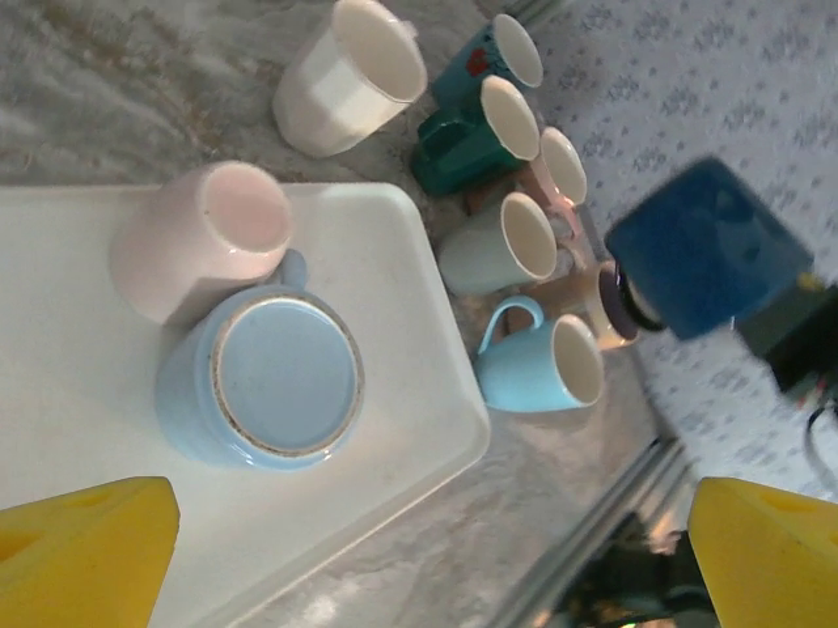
Splitting the image down the middle and listing items per half, on which half's list, right or left, does the pale pink mug seen at (211, 234) not appear? right
If the dark blue mug seen at (705, 251) were nudged slightly to the right in the image, would the gap between it and the pale pink mug seen at (211, 234) in the photo shrink? no
If the photo were read like a map with north at the top, which of the pale pink mug seen at (211, 234) or the light blue mug seen at (545, 366) would be further north? the pale pink mug
Counting everything to the gripper's right as seen by the camera, is the dark blue mug seen at (705, 251) one of the things counted? yes
